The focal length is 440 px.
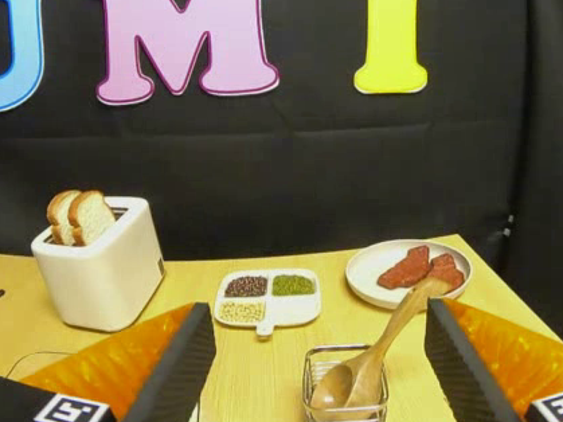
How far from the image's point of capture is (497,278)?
2.063ft

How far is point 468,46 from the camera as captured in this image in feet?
2.749

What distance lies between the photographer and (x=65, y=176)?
0.806 meters

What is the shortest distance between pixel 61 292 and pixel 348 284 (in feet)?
1.455

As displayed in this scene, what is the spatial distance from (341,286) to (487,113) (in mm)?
586

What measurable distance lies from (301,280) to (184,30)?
54.5cm

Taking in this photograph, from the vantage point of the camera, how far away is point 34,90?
0.722m

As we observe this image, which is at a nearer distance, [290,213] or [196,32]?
[196,32]

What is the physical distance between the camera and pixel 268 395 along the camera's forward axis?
47.3 cm

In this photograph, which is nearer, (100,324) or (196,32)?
(100,324)

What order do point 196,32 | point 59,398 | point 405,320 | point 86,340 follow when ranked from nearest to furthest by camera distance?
point 59,398, point 405,320, point 86,340, point 196,32

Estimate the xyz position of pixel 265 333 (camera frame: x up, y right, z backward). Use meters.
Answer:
(-0.194, -0.024, -0.574)

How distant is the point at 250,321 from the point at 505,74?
2.715 feet

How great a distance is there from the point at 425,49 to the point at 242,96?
41.1 centimetres

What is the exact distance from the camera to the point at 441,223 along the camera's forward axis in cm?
100.5

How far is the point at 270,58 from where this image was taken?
2.546 ft

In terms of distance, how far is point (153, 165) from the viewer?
0.823m

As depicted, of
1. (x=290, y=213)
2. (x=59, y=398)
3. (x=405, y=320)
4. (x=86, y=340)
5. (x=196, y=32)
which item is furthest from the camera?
(x=290, y=213)

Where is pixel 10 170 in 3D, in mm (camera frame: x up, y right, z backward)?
(62, -576, -782)

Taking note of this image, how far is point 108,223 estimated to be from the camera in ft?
2.021

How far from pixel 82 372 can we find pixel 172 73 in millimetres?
746

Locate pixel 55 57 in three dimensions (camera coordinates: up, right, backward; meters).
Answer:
(0.308, -0.446, -0.702)

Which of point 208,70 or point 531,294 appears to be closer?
point 208,70
